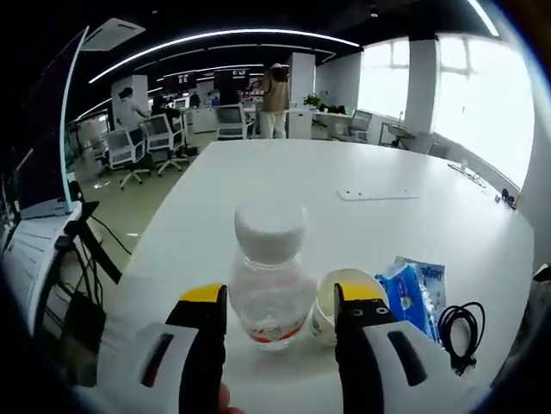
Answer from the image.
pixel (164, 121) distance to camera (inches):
72
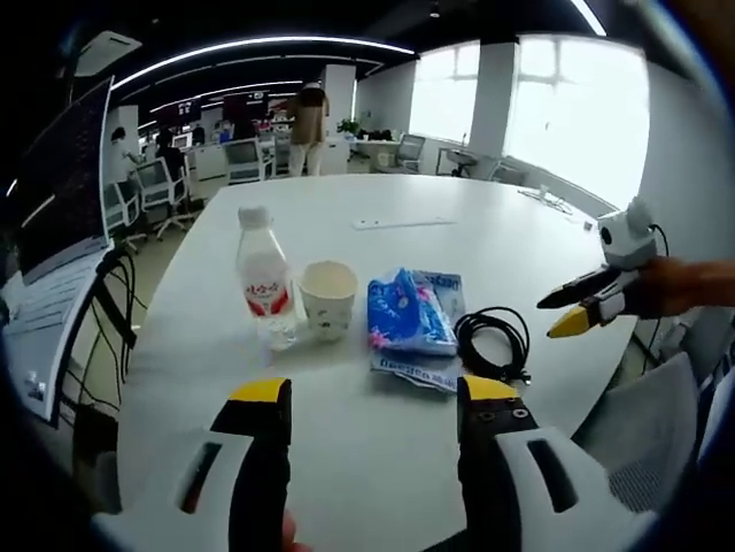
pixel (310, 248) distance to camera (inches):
18
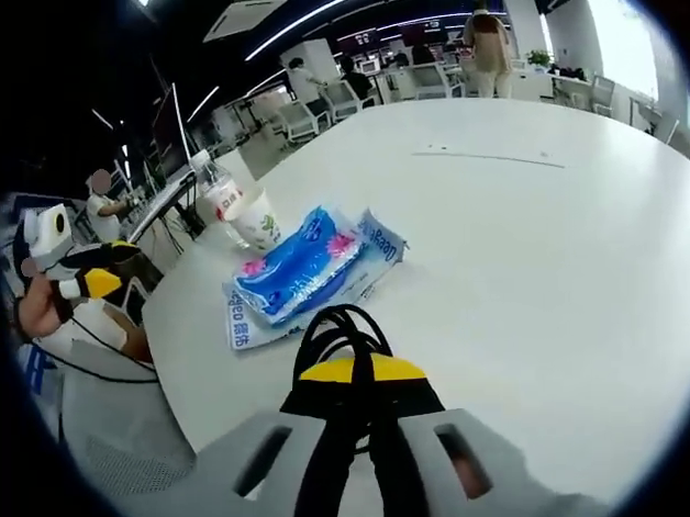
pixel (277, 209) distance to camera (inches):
17
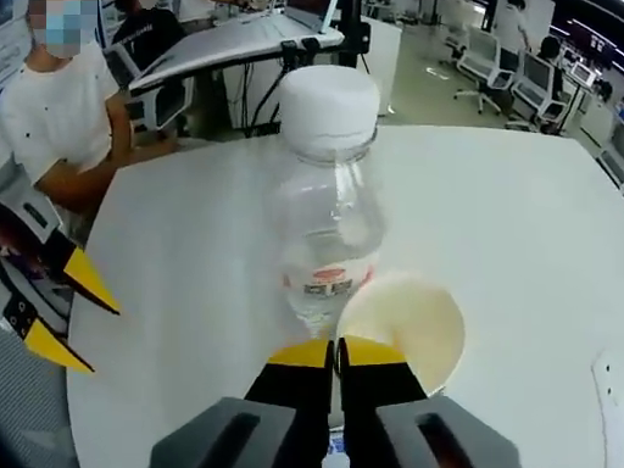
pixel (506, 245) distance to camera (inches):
9
